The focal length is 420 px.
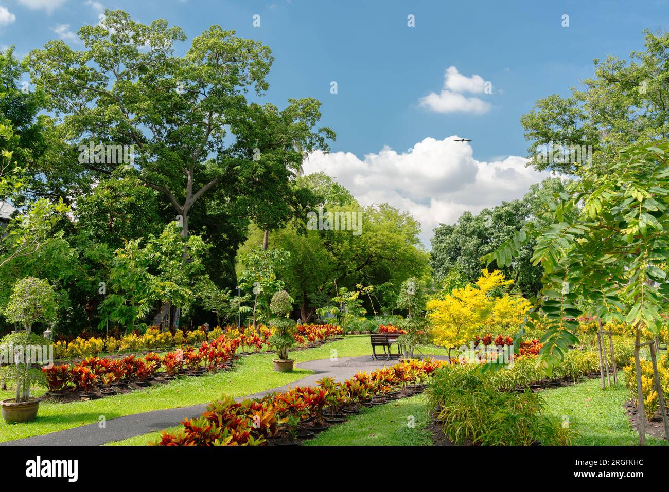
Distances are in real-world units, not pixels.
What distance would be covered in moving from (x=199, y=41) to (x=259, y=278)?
1582cm

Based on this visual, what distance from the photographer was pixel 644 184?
282 centimetres

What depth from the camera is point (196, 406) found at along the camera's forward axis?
8727 millimetres

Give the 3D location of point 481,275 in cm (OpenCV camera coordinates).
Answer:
(1207, 240, 3409)

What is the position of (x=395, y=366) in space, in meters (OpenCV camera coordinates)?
(1.45, 2.85, 9.80)

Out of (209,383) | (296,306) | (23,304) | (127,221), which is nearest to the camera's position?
(23,304)

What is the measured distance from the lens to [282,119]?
2728 cm

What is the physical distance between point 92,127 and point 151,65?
5.94 meters

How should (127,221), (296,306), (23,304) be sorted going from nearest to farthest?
(23,304) → (127,221) → (296,306)

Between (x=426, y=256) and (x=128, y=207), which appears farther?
(x=426, y=256)

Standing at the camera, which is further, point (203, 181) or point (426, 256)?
point (426, 256)

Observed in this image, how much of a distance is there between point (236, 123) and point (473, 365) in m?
20.1

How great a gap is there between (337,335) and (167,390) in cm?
1333

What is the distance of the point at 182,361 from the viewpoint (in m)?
11.9

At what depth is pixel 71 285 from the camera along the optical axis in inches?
747

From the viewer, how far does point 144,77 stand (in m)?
24.6

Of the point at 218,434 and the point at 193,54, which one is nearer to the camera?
the point at 218,434

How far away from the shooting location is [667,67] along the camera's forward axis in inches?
973

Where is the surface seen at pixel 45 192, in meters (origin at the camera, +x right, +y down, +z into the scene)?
(-14.42, -2.70, 20.78)

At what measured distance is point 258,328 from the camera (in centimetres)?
1934

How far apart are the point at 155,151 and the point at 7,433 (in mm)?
18093

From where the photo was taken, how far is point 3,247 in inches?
532

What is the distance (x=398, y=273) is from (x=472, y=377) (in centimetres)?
2494
